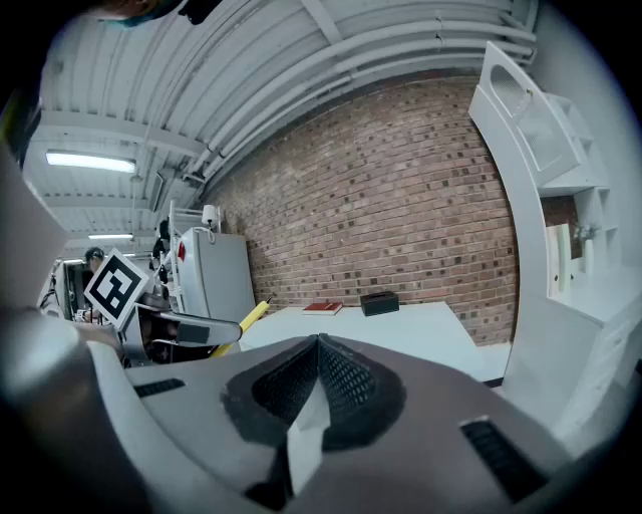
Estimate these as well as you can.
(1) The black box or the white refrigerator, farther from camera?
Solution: The white refrigerator is the farther one.
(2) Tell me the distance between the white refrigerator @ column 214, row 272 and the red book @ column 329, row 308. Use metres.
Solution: I'd say 0.95 metres.
